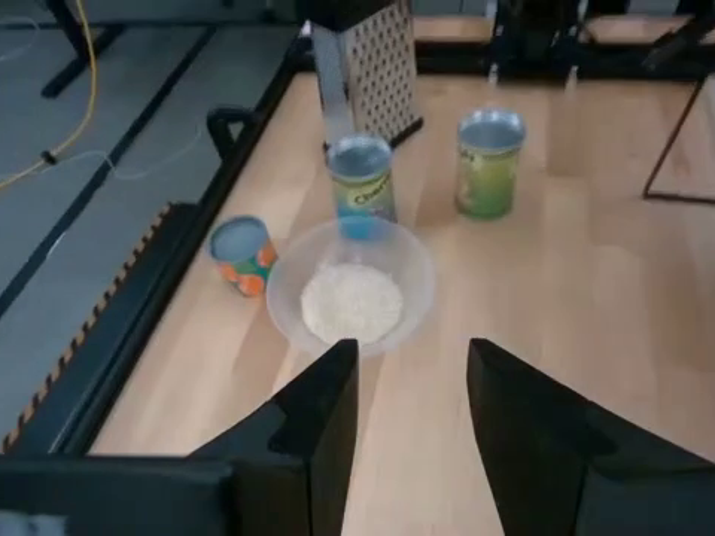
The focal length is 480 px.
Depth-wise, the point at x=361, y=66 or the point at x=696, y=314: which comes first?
point at x=696, y=314
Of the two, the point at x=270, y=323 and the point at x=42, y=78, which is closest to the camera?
point at x=270, y=323
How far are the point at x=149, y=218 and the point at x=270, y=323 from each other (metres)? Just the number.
1.611
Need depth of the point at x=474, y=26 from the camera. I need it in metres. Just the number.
0.772
